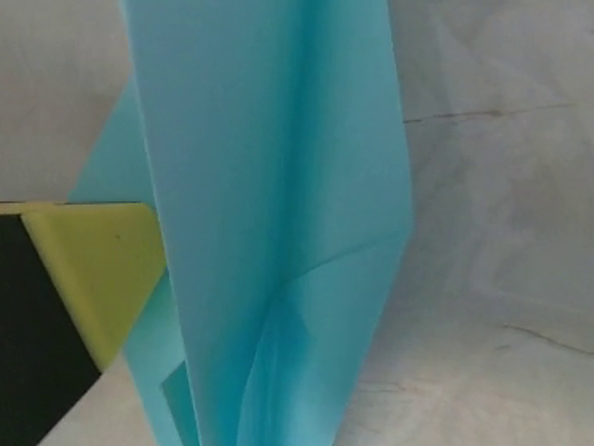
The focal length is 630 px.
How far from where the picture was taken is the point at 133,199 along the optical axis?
167 mm

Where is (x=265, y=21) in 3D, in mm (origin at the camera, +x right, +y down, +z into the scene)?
(-6, -39, 125)

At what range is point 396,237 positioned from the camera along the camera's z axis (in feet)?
0.456

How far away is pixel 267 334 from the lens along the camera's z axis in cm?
14.3

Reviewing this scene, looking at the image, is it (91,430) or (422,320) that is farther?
(91,430)

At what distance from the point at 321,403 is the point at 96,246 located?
0.200ft

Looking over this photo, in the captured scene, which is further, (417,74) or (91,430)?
(91,430)

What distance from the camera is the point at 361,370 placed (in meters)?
0.143

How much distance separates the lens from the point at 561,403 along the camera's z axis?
0.127 m

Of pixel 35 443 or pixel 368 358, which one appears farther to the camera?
pixel 368 358

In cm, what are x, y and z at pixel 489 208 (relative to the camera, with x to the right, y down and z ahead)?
(4.0, -0.3, 13.2)

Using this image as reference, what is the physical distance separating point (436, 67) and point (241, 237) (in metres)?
0.055

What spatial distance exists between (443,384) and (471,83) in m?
0.065

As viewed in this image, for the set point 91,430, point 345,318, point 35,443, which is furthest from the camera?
point 91,430

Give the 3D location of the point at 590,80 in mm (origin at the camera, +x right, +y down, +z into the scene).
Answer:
(57, -28, 124)

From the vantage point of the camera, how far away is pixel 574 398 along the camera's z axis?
0.413 feet

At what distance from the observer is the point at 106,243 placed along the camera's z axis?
5.29 inches

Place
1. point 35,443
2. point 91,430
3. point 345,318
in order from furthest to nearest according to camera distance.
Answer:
1. point 91,430
2. point 345,318
3. point 35,443

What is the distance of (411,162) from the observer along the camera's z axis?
0.453 feet

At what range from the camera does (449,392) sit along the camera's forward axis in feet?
0.445

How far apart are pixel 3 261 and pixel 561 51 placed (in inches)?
4.53

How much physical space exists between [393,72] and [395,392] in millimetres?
71

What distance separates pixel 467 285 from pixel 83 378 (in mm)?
82
